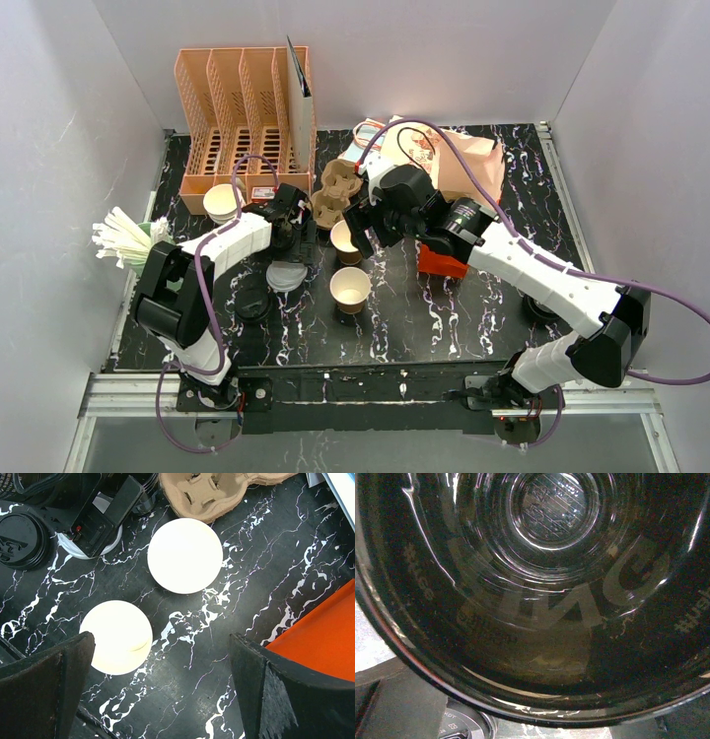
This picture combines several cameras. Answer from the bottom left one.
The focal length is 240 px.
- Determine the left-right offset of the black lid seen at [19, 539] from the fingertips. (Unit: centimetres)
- Left: 22.1 centimetres
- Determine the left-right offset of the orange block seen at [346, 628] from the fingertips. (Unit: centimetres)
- Right: 19.3 centimetres
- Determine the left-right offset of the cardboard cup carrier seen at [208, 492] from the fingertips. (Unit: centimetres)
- Right: 6.6 centimetres
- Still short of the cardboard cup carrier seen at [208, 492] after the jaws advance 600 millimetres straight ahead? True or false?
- False
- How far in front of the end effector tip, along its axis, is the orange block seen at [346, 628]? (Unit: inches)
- 2.3 inches
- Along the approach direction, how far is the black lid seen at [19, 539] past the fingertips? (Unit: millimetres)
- 235 millimetres
